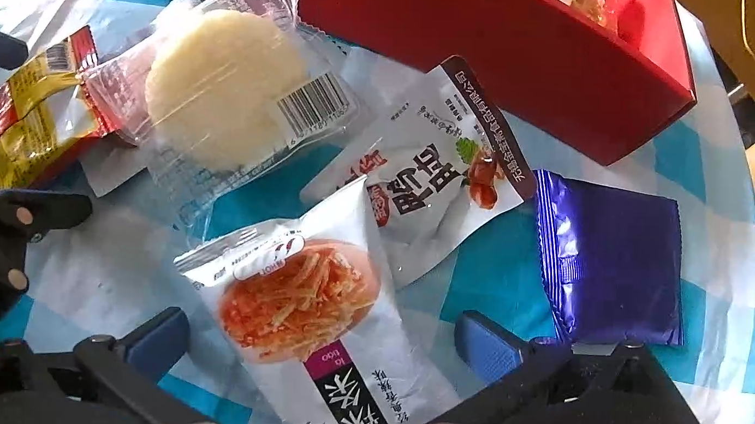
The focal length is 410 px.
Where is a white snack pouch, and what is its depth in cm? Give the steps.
Location: (444, 165)
Opposite edges: (376, 120), (463, 239)
Size in pixels = sqrt((463 - 376)^2 + (239 - 120)^2) = 147 px
Actual size ≈ 5.5 cm
Distance = focal length * actual size / size in pixels = 410 * 5.5 / 147 = 15.3 cm
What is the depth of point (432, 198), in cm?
14.6
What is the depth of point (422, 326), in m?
0.147
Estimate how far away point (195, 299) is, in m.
0.151
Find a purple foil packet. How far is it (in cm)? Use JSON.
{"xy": [611, 246], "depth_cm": 14.6}
